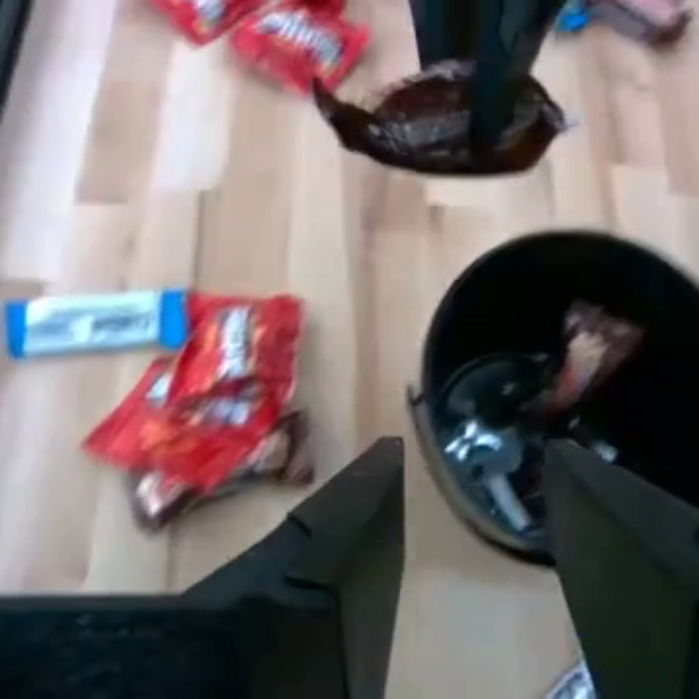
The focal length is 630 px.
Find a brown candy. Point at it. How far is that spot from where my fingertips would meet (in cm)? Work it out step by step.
Where the fingertips would meet: at (479, 465), depth ≈ 11.0 cm
Brown candy: at (408, 134), depth ≈ 18.0 cm
Ahead = object depth - fingertip depth = 18.0 - 11.0 = 7.0 cm
Right of the fingertips ≈ -1.4 cm
Down from the fingertips ≈ -8.2 cm
Straight-line distance = sqrt(ahead^2 + right^2 + down^2) = sqrt(7.0^2 + (-1.4)^2 + (-8.2)^2) = 10.9 cm
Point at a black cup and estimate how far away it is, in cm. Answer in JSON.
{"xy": [672, 410], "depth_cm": 32.1}
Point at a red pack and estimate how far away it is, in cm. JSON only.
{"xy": [292, 39], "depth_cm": 43.0}
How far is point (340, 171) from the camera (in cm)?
41.6
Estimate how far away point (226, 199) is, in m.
0.397
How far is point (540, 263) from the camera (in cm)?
29.9
